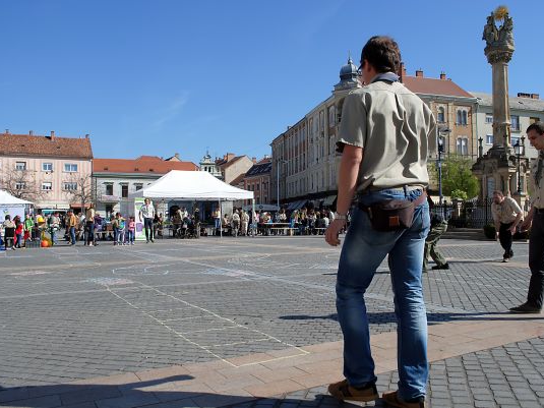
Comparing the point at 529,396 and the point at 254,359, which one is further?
the point at 254,359

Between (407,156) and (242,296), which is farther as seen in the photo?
(242,296)

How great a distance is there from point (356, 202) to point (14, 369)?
2.99m

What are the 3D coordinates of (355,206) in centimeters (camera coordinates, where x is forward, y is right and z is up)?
(295, 49, -1)

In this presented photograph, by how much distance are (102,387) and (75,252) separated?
1626cm

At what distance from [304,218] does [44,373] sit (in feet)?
100

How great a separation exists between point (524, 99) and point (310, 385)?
86.1 metres

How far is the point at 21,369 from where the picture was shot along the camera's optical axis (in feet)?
13.1

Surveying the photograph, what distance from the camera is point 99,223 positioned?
2842 centimetres

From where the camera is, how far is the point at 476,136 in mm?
68015

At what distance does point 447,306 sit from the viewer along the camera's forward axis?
6.15 meters

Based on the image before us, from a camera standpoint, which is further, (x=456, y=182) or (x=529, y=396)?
(x=456, y=182)

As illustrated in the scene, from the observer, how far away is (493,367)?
11.9ft

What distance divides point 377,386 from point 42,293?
257 inches

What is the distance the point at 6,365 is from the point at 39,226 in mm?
25145

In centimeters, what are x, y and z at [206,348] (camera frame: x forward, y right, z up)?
(446, -57, -126)

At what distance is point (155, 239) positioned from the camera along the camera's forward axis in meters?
29.8

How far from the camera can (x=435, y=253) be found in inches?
398

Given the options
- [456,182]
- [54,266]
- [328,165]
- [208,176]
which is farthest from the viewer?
[328,165]

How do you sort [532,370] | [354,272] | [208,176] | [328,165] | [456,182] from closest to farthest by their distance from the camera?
1. [354,272]
2. [532,370]
3. [208,176]
4. [456,182]
5. [328,165]

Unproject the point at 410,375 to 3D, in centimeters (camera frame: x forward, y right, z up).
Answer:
(284, 78, -97)

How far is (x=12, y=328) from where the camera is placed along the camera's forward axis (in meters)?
5.56

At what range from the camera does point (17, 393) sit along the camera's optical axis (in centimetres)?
342
